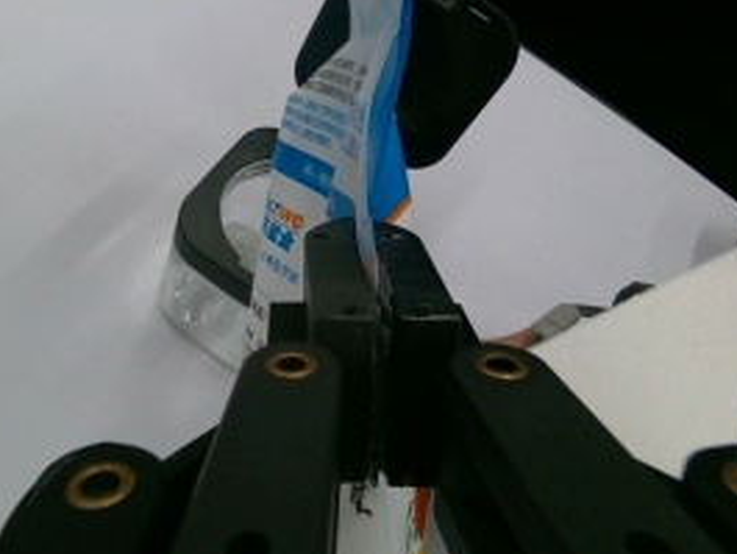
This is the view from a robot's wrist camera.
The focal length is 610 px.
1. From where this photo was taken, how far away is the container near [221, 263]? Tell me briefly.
Approximately 218 millimeters.
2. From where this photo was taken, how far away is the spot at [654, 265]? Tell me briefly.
Approximately 440 millimeters.
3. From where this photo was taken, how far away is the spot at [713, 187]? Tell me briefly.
Approximately 509 millimeters.
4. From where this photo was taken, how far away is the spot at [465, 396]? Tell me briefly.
Approximately 72 millimeters.
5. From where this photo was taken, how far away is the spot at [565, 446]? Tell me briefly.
Approximately 64 millimeters.
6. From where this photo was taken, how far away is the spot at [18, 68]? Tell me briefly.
Approximately 309 millimeters.
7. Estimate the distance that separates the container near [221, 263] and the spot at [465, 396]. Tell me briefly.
roughly 161 millimeters
